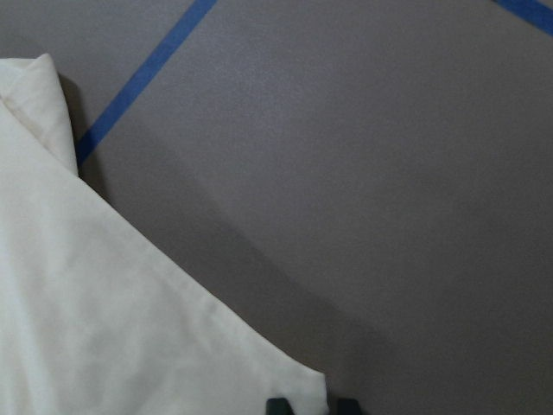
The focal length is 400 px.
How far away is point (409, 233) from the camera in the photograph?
164mm

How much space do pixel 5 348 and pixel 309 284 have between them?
0.476ft

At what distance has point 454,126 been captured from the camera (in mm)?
167

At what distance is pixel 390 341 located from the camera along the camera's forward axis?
0.159m

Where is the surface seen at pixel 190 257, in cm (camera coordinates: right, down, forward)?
(-4.0, 2.3, 18.3)

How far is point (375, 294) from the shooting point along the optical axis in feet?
0.535

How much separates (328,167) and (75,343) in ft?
0.447

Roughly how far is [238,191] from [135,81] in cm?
8.2

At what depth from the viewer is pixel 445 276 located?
0.521ft

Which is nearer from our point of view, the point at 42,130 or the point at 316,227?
the point at 316,227

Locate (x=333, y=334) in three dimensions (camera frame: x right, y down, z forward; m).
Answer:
(0.023, 0.053, 0.164)

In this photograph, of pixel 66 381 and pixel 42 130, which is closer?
pixel 66 381

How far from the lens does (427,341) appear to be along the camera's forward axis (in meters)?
0.156

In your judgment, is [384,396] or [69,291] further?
[69,291]

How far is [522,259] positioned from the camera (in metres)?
0.154

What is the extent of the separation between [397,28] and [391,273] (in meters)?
0.108

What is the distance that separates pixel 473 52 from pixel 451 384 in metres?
0.136

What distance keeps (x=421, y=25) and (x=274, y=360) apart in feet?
0.515

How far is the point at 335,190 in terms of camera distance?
17.3 centimetres

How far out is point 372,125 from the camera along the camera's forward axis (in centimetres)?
17.4

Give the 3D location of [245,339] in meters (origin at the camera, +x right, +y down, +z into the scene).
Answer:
(-0.013, 0.055, 0.165)
